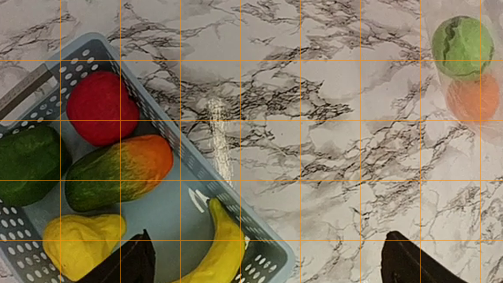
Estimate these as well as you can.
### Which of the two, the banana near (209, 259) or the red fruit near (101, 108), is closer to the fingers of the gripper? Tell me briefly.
The banana.

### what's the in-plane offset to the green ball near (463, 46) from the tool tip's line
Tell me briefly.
23.0 centimeters right and 2.6 centimeters up.

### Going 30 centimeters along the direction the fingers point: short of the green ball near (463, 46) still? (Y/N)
N

